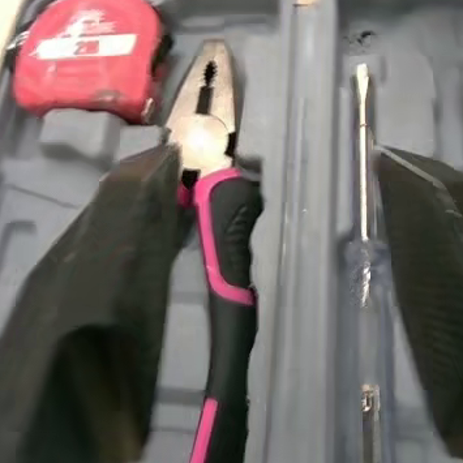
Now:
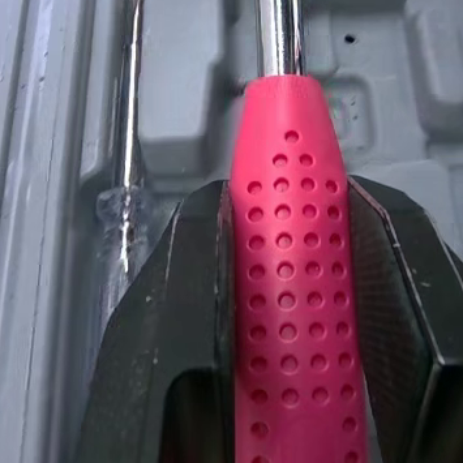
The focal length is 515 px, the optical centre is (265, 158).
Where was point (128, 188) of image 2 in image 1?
[365, 240]
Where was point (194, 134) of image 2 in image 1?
hidden
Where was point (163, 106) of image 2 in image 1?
hidden
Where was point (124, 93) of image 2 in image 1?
[362, 173]
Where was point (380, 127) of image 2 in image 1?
out of view
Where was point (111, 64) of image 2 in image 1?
[352, 152]
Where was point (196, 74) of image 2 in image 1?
hidden
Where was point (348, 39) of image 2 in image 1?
out of view
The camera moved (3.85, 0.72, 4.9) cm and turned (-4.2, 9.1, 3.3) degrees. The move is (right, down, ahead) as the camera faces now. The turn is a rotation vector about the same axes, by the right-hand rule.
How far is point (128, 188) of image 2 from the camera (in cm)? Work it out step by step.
Same point in image 1: (365, 240)
Lens distortion: small
Without the rotation = (365, 240) rotated by (4.2, -9.1, -3.3) degrees = (285, 197)
Shift in x = 285 - 128 = 157 px
Pixels from centre = 285 - 265 = 20 px
Depth = (focal length * move right - pixels from centre * move ahead) / shift = (515 * 3.85 - 20 * 4.9) / 157 = (1982.75 - 98) / 157 = 1884.75 / 157 = 12.0 cm
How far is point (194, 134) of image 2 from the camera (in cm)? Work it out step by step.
Same point in image 1: hidden, so can't triangulate
Estimated depth ~ 11.6 cm
